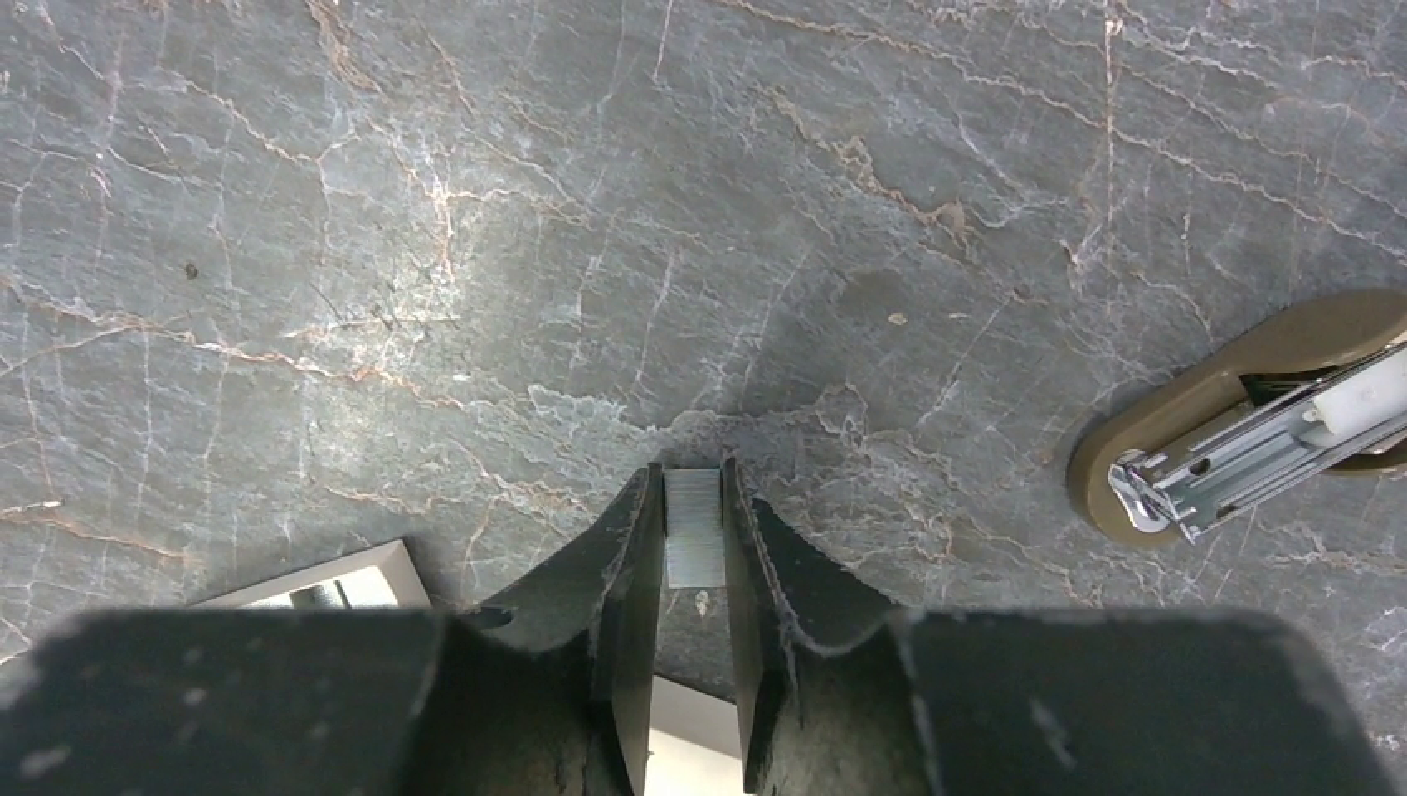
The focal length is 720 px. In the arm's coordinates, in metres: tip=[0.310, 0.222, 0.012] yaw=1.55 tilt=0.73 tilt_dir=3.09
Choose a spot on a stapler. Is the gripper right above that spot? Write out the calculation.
Stapler: at (1286, 410)
Spot straight below the gripper: (692, 477)
Error right in the image ≈ 0.112 m
Error up in the image ≈ 0.018 m
Image right, in the arm's axes = (cos(yaw), sin(yaw)) = (cos(1.55), sin(1.55)) = (0.021, 1.000)
Image up, in the arm's axes = (-sin(yaw), cos(yaw)) = (-1.000, 0.021)
Move = error right × image right + error up × image up = 0.112 × (0.021, 1.000) + 0.018 × (-1.000, 0.021) = (-0.016, 0.112) m
New position = tip + move = (0.310, 0.222) + (-0.016, 0.112) = (0.294, 0.334) m
Length of the move = √((-0.016)² + 0.112²) = 0.113 m
Lined up (within 0.02 m)? 0.113 ≥ 0.02, so no
